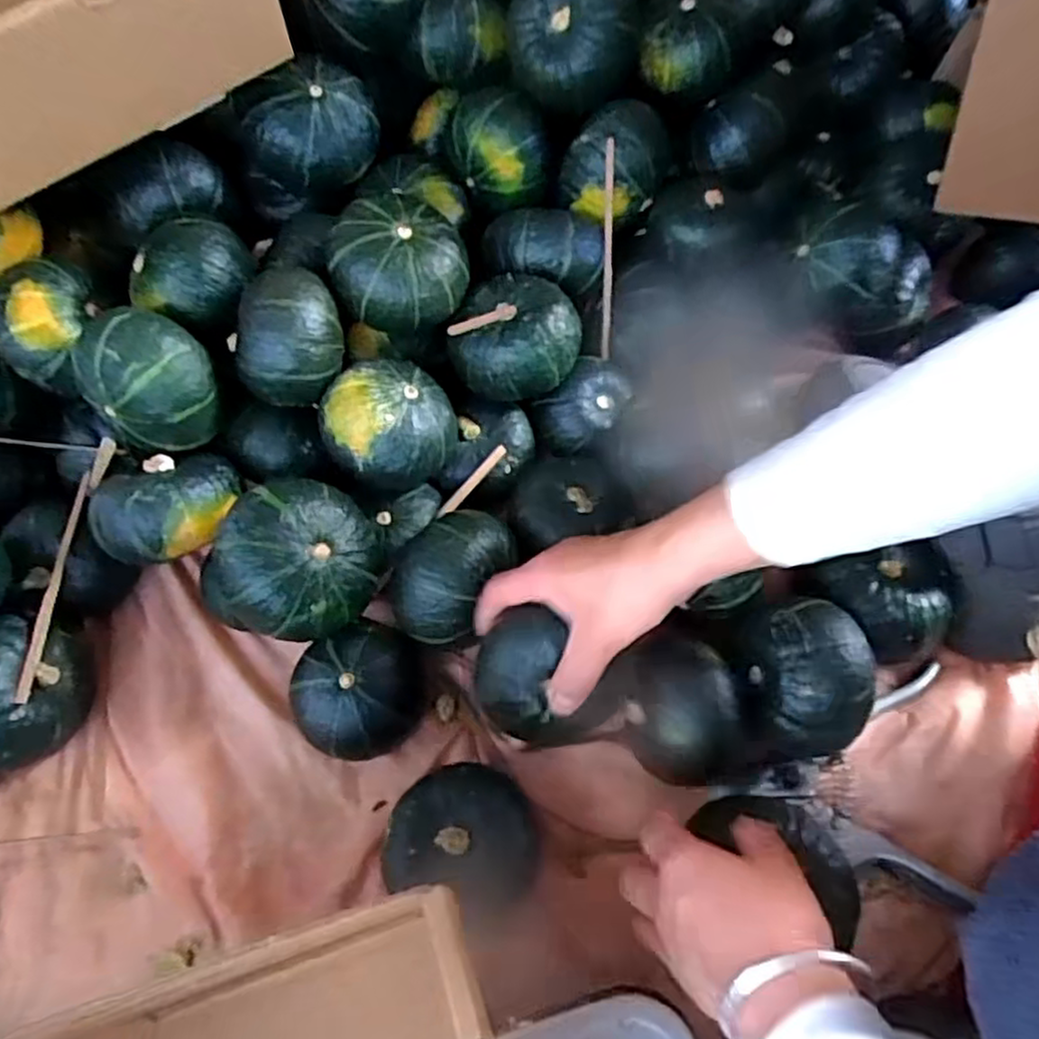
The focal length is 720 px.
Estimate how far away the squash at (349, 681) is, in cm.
47.7
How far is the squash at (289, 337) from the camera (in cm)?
48.8
